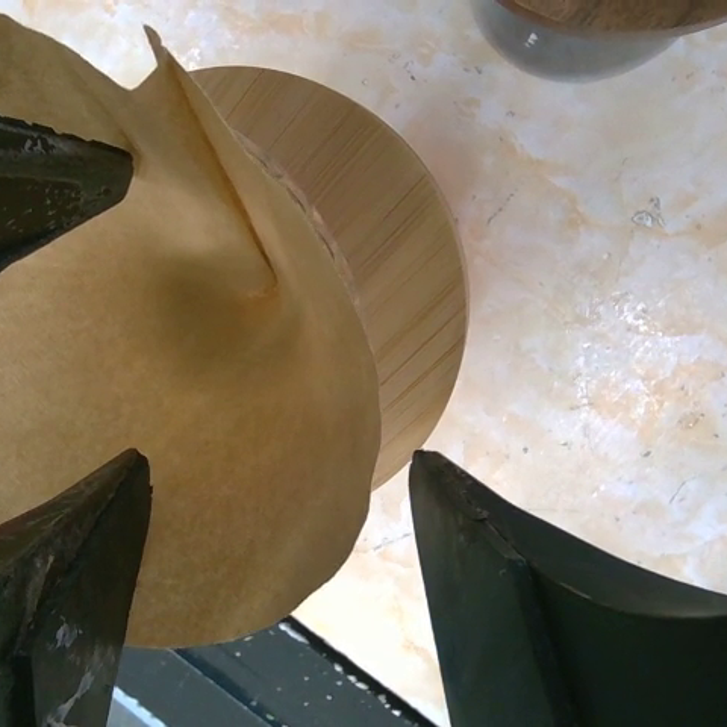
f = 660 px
**How far laterally do the gripper fingers have to travel to be aligned with the brown paper coffee filter at 162,340? Roughly is fine.**
1 in to the left, more or less.

**How much more forward travel do the fingers need to be level with the brown paper coffee filter at 162,340? Roughly is fine.**
1 in or so.

